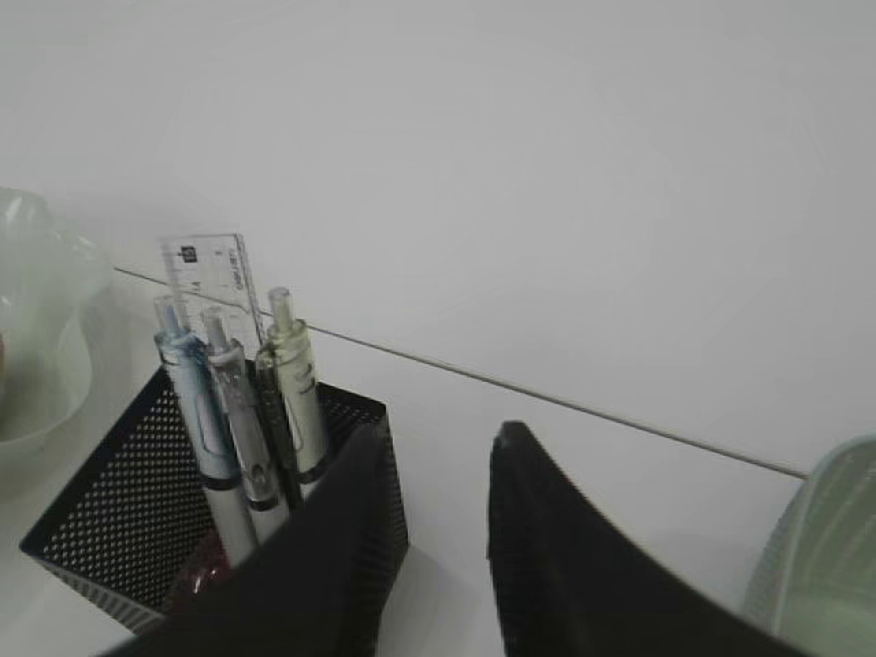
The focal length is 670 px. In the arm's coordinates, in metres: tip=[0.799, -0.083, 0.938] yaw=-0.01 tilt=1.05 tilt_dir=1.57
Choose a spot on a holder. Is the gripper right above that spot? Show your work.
Holder: at (370, 459)
Spot straight below the gripper: (437, 625)
Gap right in the picture ≈ -0.009 m
Gap up in the picture ≈ -0.011 m (as if seen from straight overhead; perspective puts the point's pixel above the landing spot)
Picture right, in the arm's axes = (cos(yaw), sin(yaw)) = (cos(-0.01), sin(-0.01)) = (1.000, -0.010)
Picture up, in the arm's axes = (-sin(yaw), cos(yaw)) = (0.010, 1.000)
Move = gap right · picture right + gap up · picture up = -0.009 · (1.000, -0.010) + (-0.011) · (0.010, 1.000) = (-0.009, -0.011) m
Target = tip + move = (0.799, -0.083) + (-0.009, -0.011) = (0.790, -0.094) m
Length of the move = √((-0.009)² + (-0.011)²) = 0.014 m
Lined up (within 0.02 m)? 0.014 < 0.02, so yes
